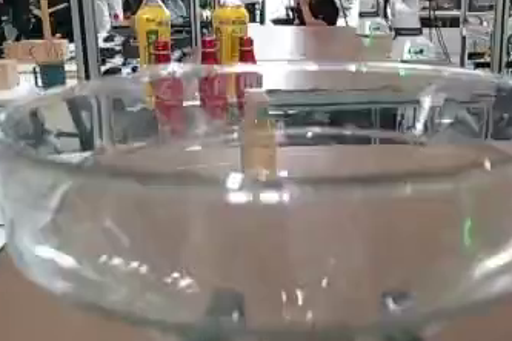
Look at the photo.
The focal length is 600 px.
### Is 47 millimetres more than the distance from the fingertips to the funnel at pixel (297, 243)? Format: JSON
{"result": false}

